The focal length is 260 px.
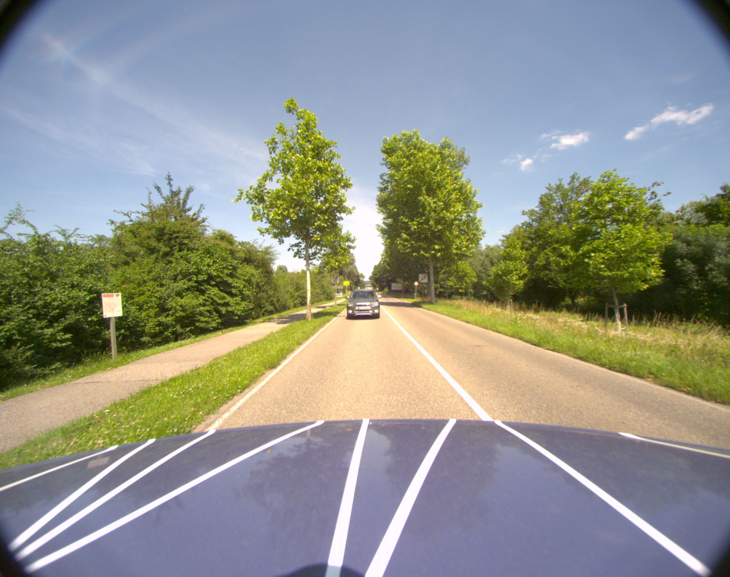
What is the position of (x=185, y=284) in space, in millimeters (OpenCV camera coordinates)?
(-7645, -296, 10823)

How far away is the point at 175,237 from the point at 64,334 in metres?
6.03

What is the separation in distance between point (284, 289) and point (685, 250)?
1184 inches

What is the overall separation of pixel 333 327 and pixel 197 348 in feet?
16.8

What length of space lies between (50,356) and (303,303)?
22.2 m

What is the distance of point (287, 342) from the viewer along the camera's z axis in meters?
8.22

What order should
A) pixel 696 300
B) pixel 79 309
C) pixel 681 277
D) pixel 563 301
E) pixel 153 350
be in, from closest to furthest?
pixel 79 309 → pixel 153 350 → pixel 681 277 → pixel 696 300 → pixel 563 301

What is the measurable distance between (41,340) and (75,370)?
4.95ft

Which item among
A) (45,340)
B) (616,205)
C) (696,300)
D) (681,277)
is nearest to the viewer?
(45,340)

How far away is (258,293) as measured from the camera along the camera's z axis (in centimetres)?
1801

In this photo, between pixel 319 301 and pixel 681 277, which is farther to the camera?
pixel 319 301

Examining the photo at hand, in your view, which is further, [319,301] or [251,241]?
[319,301]

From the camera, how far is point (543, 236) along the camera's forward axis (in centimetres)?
2871

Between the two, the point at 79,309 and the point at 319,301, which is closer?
the point at 79,309

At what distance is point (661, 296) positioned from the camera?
17798 mm

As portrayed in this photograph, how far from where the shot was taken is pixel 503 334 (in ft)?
29.1

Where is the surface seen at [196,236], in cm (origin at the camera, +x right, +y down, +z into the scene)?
(-852, -273, 1285)

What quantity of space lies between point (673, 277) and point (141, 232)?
2987cm

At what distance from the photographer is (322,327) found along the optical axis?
1158 centimetres

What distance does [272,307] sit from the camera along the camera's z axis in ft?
64.3

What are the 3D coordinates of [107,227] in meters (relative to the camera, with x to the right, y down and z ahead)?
(-11.07, -2.73, 10.94)

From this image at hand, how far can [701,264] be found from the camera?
15.7m

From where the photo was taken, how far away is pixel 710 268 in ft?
49.2
